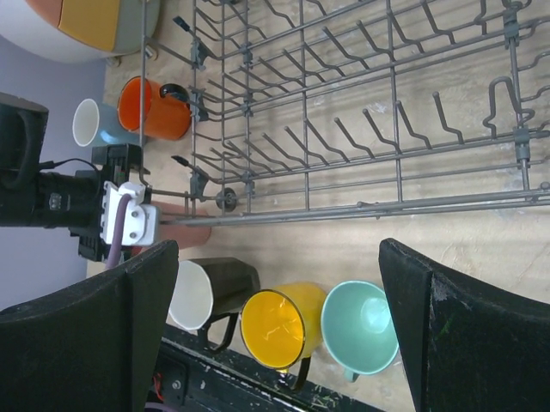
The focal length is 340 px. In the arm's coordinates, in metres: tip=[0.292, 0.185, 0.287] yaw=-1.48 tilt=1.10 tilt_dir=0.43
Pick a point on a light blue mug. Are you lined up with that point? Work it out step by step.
Light blue mug: pixel (359, 338)
Going straight down, the gripper lands at: (414, 245)
Gap right in the image ≈ -0.061 m
Gap up in the image ≈ -0.105 m
Image right, in the arm's axes = (cos(yaw), sin(yaw)) = (cos(-1.48), sin(-1.48)) = (0.091, -0.996)
Image up, in the arm's axes = (-sin(yaw), cos(yaw)) = (0.996, 0.091)
Move = gap right × image right + gap up × image up = -0.061 × (0.091, -0.996) + (-0.105) × (0.996, 0.091) = (-0.110, 0.051) m
Goal = tip + move = (0.292, 0.185) + (-0.110, 0.051) = (0.182, 0.236) m
Distance to move = √((-0.110)² + 0.051²) = 0.121 m
Lined up (within 0.02 m)? 0.121 ≥ 0.02, so no
